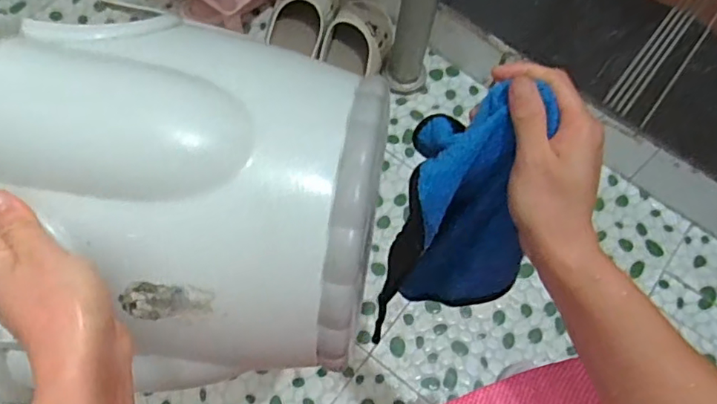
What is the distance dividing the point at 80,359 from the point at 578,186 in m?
0.293

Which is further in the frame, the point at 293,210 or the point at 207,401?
the point at 207,401

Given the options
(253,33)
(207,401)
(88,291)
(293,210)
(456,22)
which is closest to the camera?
(88,291)

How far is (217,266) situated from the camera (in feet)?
1.133

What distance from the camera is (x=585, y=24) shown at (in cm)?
106.0

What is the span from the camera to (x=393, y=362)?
866 millimetres

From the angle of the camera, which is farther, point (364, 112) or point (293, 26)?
point (293, 26)

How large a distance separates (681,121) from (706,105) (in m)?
0.059

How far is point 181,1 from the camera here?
110.5 cm

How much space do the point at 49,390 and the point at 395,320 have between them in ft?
2.130

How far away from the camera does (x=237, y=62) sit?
16.48 inches

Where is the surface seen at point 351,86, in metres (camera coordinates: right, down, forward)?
(-0.005, -0.084, 0.405)

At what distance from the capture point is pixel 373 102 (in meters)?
0.385

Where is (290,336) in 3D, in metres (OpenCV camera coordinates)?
(-0.046, 0.091, 0.381)

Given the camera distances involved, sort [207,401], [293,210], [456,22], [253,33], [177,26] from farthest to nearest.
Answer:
[253,33] > [456,22] > [207,401] > [177,26] > [293,210]

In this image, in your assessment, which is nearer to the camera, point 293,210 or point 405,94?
point 293,210

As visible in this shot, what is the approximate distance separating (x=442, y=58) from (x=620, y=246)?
473 millimetres

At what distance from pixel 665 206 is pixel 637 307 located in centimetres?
75.0

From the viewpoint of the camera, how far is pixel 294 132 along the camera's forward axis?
0.373 meters

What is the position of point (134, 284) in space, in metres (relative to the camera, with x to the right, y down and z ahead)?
(-0.139, 0.051, 0.345)

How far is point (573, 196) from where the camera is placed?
0.337 metres

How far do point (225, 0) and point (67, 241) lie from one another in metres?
0.696

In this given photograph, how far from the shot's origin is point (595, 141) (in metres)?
0.342
